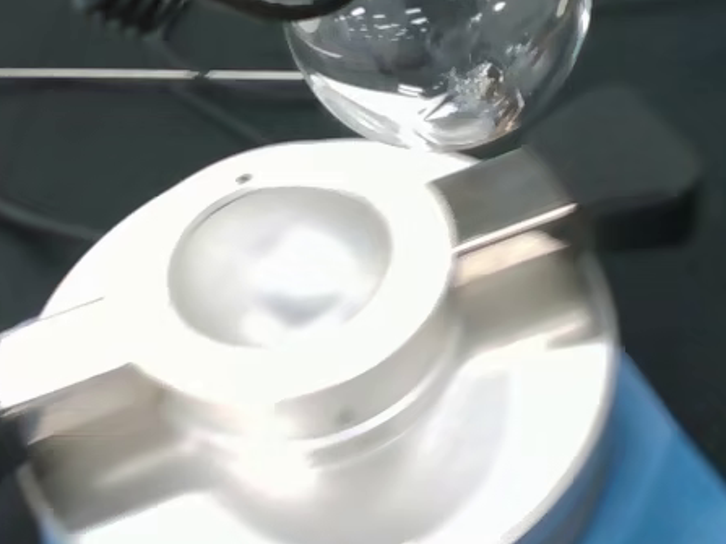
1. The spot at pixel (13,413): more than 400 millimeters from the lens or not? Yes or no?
no
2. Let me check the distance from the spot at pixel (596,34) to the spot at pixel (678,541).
approximately 282 millimeters
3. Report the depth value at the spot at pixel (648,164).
approximately 221 millimeters
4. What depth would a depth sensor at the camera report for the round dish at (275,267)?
approximately 227 millimeters
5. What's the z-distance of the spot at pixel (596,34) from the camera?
approximately 448 millimeters
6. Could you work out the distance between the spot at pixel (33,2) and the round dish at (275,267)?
approximately 356 millimeters
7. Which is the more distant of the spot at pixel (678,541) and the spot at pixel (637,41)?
the spot at pixel (637,41)
